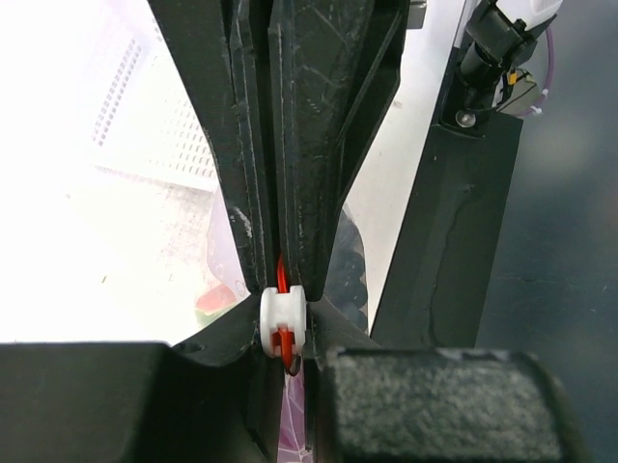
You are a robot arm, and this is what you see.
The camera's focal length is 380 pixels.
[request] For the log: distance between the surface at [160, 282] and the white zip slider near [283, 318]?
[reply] ~43.9 cm
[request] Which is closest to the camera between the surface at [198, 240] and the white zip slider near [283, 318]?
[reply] The white zip slider near [283, 318]
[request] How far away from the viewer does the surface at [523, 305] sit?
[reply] ~50.2 cm
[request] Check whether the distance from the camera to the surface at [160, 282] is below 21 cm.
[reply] No
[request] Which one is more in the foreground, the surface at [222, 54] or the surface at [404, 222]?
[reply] The surface at [222, 54]
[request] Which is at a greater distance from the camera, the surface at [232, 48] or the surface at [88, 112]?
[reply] The surface at [88, 112]
